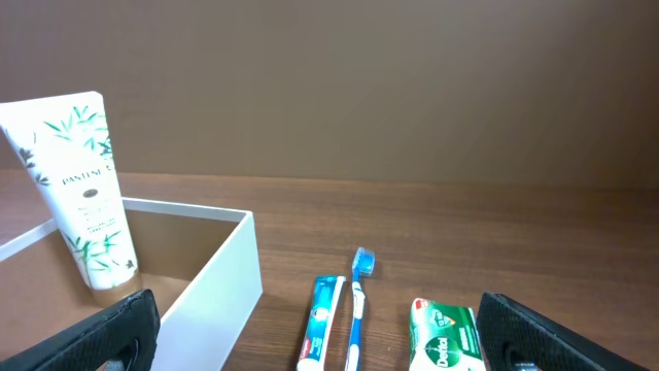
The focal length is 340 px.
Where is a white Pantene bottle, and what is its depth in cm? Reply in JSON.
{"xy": [56, 125], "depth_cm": 27.6}
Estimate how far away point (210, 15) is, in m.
0.527
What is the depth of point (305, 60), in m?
0.544
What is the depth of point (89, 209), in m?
0.303
